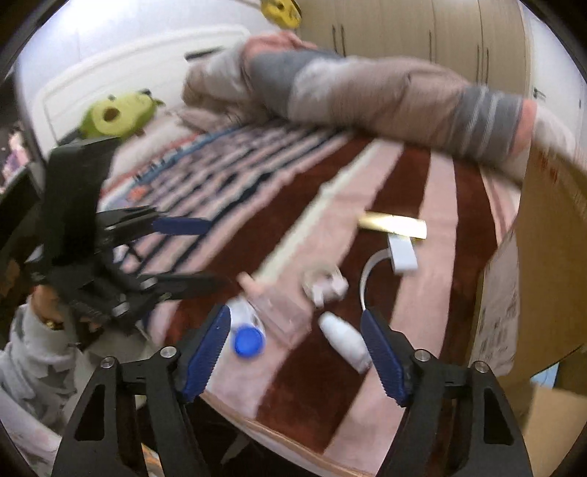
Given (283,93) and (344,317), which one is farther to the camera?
(283,93)

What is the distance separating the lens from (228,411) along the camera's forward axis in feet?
0.548

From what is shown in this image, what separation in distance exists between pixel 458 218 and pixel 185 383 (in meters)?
0.358

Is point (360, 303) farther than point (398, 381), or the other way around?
point (360, 303)

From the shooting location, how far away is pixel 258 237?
296 millimetres

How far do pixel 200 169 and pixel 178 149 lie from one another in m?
0.249

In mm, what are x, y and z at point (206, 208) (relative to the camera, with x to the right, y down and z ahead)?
(-150, -71, 365)

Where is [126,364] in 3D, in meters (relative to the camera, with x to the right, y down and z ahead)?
(-0.068, 0.046, 0.064)

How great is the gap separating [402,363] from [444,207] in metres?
0.307

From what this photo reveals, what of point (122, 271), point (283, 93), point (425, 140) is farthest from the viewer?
point (283, 93)

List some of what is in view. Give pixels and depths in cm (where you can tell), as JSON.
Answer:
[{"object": "cardboard box", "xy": [543, 257]}, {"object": "clear plastic box", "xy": [283, 312]}, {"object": "star-patterned sleeve", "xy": [33, 352]}, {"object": "green plush toy", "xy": [117, 114]}, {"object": "white bottle", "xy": [347, 339], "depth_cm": 17.7}]

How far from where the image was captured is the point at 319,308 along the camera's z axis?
0.219m

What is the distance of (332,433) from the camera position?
5.52 inches

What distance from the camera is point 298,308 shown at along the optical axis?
0.195 meters

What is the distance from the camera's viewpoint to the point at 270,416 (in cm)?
15.9

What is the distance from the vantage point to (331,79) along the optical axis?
448 millimetres

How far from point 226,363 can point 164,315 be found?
107 mm

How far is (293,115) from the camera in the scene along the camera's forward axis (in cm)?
58.4
